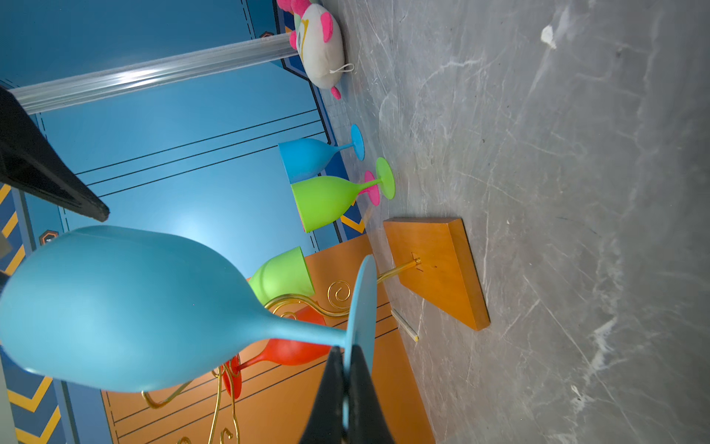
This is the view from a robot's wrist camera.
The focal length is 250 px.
Q1. Quick one: depth of pixel (x=497, y=142)?
A1. 0.204 metres

Q2. Quick one: depth of pixel (x=365, y=120)?
A2. 0.463 metres

Q3. Quick one: depth of pixel (x=571, y=280)?
A3. 0.180 metres

Q4. Quick one: depth of pixel (x=199, y=207)?
A4. 0.703 metres

Q5. Quick one: depth of pixel (x=570, y=132)?
A5. 0.153 metres

